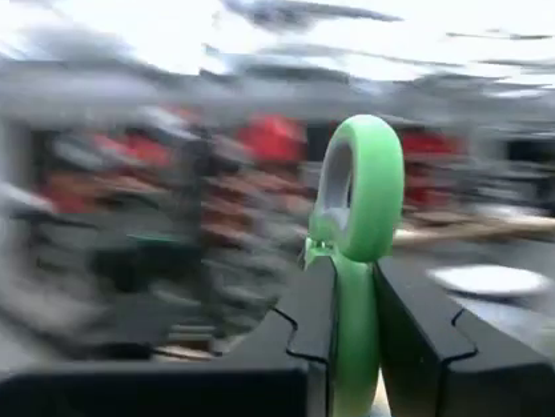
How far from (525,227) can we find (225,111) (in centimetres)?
298.8

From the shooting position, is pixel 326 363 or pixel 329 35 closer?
pixel 326 363

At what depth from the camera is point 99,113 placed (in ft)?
14.16

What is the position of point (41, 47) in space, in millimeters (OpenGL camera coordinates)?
(-2148, 1477, -4061)

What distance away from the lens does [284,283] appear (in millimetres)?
2353

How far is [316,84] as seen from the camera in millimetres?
4420

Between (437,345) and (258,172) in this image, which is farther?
(258,172)

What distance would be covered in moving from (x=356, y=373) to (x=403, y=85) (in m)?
4.68

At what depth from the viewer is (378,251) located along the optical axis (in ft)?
0.30

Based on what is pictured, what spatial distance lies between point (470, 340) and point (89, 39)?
15.045 feet

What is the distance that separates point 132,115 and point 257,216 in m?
2.60

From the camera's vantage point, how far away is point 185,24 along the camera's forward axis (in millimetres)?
3945

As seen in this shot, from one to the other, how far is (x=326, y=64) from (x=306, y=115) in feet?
1.81

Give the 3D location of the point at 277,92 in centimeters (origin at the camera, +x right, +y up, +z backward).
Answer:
(1.0, 119.1, -442.6)

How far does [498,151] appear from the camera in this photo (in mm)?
4348

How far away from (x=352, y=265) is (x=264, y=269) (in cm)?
227.0

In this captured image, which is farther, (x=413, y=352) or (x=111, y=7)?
(x=111, y=7)

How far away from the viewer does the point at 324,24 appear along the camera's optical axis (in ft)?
13.04

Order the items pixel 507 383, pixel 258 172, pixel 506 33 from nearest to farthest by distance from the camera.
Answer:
1. pixel 507 383
2. pixel 258 172
3. pixel 506 33

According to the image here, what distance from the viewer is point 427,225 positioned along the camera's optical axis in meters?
2.66

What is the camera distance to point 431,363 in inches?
2.55

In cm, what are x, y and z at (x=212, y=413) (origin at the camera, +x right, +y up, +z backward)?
(-0.5, -1.7, -3.7)

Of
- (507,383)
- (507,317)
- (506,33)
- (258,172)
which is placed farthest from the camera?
(506,33)
